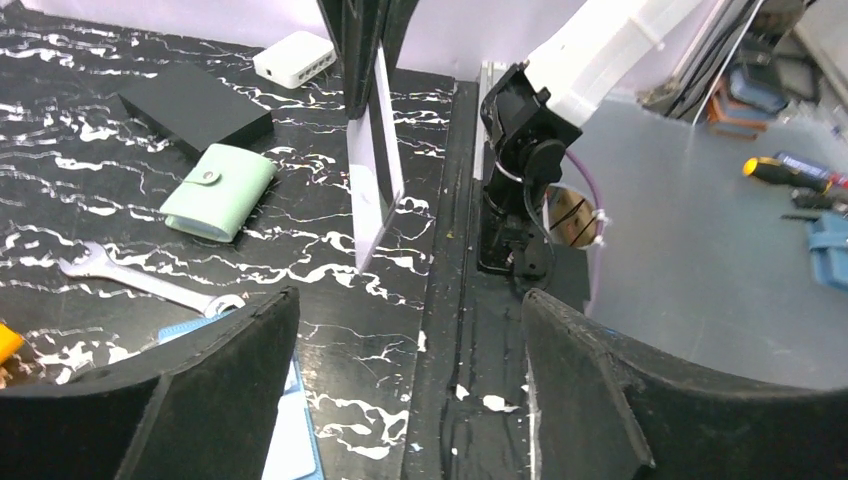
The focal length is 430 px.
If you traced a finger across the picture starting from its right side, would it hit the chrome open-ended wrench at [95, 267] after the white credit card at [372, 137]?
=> Yes
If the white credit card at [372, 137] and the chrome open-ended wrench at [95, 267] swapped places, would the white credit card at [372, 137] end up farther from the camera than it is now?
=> Yes
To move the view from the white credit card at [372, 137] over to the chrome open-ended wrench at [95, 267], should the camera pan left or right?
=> Left
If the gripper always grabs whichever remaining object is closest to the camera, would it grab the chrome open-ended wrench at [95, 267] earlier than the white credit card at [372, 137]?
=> No
